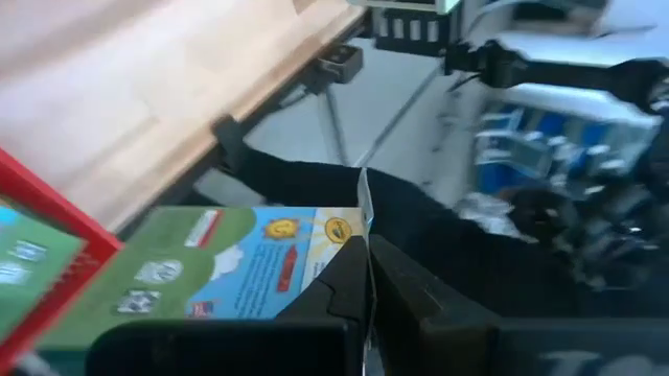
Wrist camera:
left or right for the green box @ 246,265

Left.

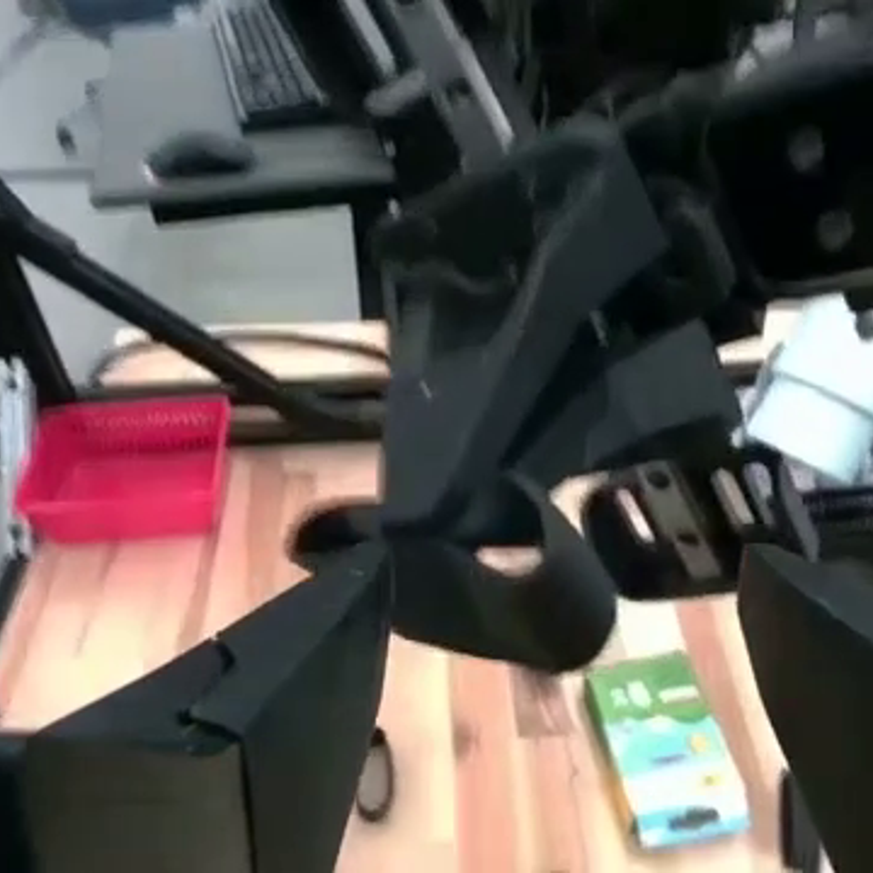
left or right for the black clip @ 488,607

Left.

